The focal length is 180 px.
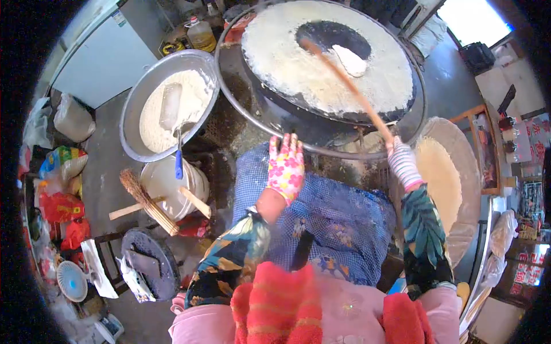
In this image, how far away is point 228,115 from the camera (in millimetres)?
885

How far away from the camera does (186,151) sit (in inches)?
30.28

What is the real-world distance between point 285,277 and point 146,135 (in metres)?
0.844

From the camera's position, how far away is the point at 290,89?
0.406 meters

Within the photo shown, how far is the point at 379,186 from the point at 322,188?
0.548 meters

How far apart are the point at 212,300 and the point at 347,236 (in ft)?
1.294

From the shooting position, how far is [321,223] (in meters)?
0.492

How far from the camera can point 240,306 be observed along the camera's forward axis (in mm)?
166

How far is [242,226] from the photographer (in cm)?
32.4

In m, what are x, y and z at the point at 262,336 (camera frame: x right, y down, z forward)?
(-0.025, 0.154, 0.125)

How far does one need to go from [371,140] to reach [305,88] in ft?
2.376

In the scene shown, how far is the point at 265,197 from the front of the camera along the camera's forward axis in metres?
0.361

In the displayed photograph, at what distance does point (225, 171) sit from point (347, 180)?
663 mm

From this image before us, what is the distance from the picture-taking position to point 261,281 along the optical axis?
192mm

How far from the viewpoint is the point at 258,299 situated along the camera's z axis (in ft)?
0.543

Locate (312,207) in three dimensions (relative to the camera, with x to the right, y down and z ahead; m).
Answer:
(0.071, 0.071, 0.503)

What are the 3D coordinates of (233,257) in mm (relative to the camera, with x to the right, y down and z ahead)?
(-101, 139, 300)
